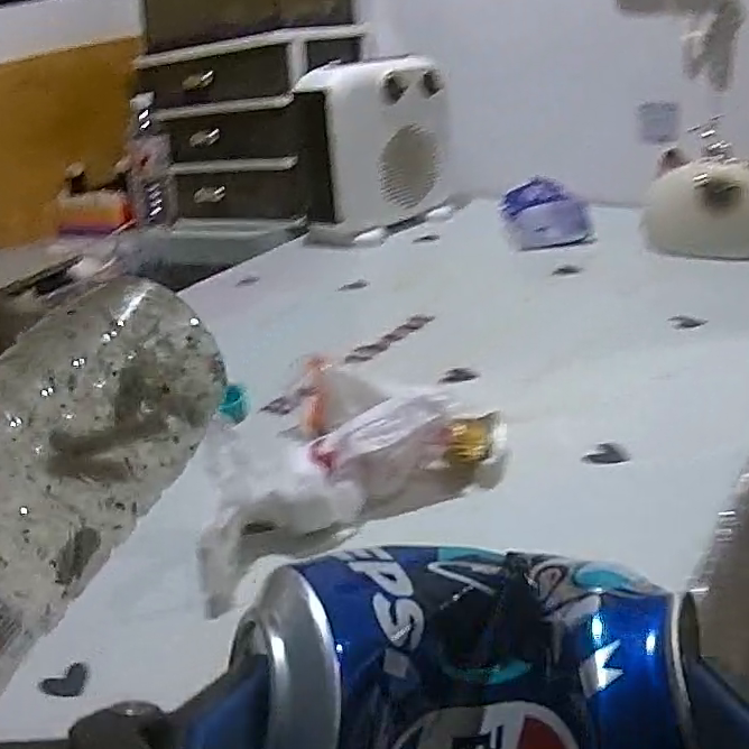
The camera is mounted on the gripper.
| width of the blue wrapper seen at x=542, y=214 (inches) | 4.0 |
| the blue wrapper seen at x=542, y=214 camera depth (inches) | 37.4 |
